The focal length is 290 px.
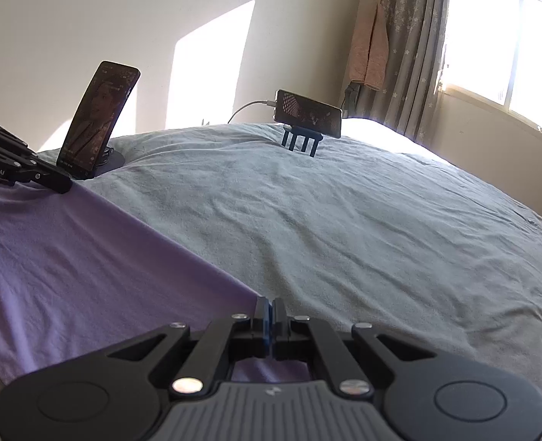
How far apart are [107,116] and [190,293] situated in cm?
29.1

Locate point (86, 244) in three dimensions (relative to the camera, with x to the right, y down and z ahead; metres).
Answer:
(-0.133, 0.016, 0.174)

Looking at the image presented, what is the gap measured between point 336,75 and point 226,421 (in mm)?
2481

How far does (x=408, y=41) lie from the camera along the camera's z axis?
65.42 inches

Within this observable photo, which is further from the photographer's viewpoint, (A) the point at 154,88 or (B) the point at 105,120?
(A) the point at 154,88

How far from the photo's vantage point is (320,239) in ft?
0.940

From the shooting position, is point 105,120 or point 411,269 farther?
point 105,120

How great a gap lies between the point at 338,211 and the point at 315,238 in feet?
0.291

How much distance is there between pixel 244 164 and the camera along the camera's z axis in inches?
16.81

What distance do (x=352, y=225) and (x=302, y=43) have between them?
175.9cm

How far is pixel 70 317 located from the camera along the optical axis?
0.433ft

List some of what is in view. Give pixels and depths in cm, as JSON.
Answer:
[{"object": "purple garment", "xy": [77, 257], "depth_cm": 16.6}]

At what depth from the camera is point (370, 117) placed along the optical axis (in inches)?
82.74

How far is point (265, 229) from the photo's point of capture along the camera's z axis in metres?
0.278

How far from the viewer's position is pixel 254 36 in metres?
1.305

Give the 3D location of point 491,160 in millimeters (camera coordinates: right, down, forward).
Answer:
(1669, -479, 1657)

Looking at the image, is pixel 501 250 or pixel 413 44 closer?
pixel 501 250

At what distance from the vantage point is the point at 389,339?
77mm
